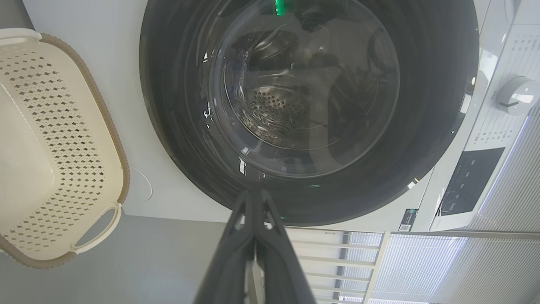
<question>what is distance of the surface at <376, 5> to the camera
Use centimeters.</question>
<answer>33</answer>
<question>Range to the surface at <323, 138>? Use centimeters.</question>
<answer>44</answer>
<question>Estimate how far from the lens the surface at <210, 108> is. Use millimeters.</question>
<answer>406</answer>
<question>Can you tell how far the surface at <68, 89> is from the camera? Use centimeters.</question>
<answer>37</answer>
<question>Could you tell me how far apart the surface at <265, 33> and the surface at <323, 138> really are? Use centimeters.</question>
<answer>20</answer>
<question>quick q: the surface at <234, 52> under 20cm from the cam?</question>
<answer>No.</answer>
